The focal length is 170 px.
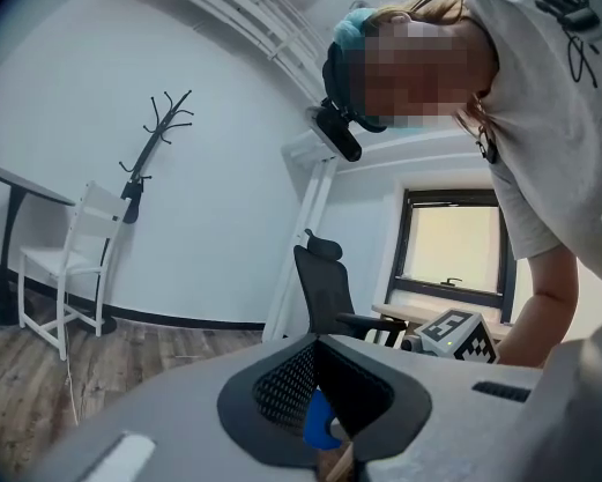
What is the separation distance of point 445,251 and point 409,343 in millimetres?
1387

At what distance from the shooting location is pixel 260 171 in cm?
164.7

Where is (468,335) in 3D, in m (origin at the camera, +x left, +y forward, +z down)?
(-0.172, 0.121, 0.097)

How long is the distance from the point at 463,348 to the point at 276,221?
176.7 centimetres

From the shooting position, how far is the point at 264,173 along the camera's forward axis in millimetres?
1671

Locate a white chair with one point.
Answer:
(66, 276)

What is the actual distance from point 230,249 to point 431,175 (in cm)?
178.0

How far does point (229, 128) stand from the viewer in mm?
1388

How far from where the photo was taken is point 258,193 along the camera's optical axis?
64.92 inches

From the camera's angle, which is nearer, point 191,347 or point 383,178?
point 191,347

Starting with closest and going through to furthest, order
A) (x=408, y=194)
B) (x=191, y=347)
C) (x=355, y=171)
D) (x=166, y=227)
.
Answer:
(x=191, y=347), (x=166, y=227), (x=408, y=194), (x=355, y=171)

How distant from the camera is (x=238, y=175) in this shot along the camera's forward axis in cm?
150.6

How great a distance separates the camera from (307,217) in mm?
1583

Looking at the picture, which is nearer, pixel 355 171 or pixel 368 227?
pixel 368 227

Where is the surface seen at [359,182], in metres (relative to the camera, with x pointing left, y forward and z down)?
(-0.549, 1.570, -0.565)

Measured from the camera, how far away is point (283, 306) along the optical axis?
149.7cm

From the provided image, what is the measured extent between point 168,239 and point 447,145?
224.2cm

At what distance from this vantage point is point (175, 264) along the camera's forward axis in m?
1.216

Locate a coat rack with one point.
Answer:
(146, 148)
